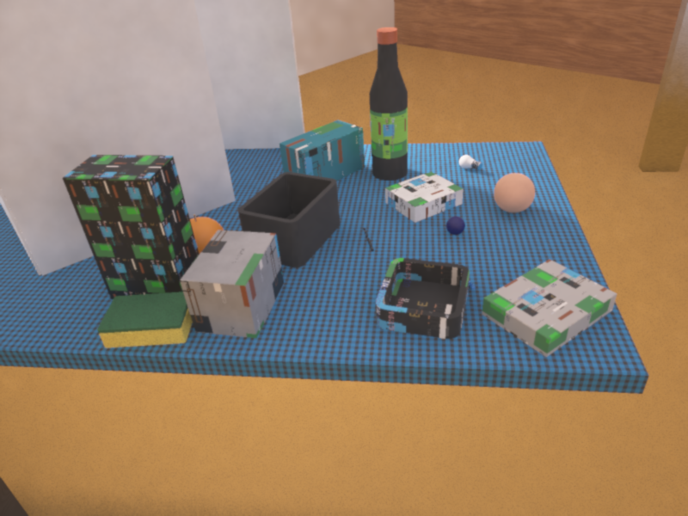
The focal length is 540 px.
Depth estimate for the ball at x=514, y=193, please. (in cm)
~75.1 cm.

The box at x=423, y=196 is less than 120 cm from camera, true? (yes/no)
Yes.

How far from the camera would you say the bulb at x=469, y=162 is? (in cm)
~89.9 cm.

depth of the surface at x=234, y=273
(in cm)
~57.7 cm.

